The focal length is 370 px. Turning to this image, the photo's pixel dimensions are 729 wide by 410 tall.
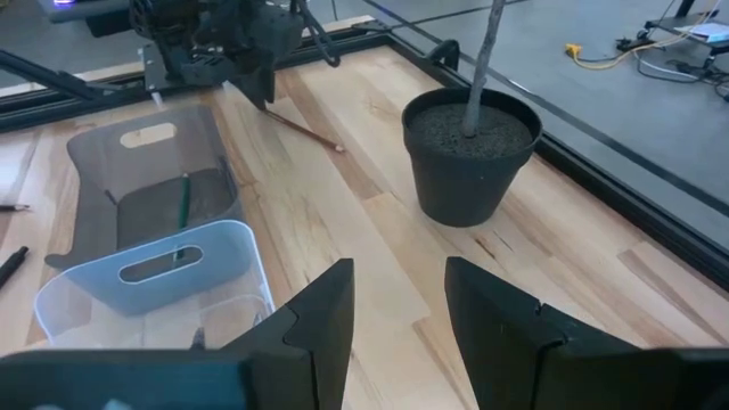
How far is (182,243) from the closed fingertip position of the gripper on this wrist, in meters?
0.22

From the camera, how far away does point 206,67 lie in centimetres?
41.9

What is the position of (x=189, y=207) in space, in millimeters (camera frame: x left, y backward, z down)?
(192, -403, 1)

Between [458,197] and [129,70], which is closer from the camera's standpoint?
[458,197]

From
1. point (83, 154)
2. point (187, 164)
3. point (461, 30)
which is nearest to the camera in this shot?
point (83, 154)

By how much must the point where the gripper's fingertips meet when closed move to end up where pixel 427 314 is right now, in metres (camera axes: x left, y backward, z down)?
(-0.040, -0.193, 0.070)

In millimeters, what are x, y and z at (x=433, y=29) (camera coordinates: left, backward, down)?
(-596, -3231, -1559)

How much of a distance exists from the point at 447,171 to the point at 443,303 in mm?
111

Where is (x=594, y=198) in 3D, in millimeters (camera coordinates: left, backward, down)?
(-243, -390, -9)

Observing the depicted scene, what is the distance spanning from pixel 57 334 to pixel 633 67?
3222mm

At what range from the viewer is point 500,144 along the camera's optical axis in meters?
0.33

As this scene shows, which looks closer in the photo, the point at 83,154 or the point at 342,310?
the point at 342,310

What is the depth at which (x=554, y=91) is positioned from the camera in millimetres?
2340

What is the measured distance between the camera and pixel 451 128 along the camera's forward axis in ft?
1.14

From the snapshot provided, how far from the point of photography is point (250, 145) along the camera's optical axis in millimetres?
490

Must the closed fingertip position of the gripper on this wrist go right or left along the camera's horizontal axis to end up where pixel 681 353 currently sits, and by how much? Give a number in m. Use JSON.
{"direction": "right", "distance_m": 0.021}

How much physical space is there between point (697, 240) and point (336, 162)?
14.32 inches

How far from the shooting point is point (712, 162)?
1.78 meters

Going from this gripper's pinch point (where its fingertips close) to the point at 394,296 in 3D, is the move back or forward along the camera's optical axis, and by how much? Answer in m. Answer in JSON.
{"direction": "forward", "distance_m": 0.207}

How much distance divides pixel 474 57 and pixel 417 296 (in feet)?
9.15

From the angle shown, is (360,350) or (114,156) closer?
(360,350)

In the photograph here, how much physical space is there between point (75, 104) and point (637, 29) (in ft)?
12.37

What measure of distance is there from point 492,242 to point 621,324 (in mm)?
119

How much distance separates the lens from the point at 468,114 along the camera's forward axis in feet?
1.06

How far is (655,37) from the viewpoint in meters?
2.68

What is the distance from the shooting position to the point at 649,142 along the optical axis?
6.300 feet

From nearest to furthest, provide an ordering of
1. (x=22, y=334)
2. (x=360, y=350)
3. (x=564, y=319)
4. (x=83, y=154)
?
(x=564, y=319) < (x=360, y=350) < (x=22, y=334) < (x=83, y=154)
